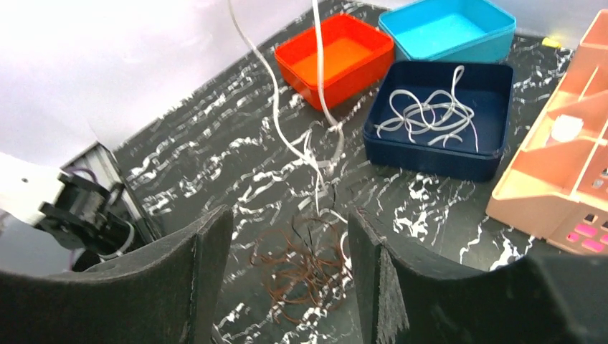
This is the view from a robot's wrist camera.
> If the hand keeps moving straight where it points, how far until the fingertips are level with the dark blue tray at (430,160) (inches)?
8.0
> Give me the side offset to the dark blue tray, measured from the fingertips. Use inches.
7.2 right
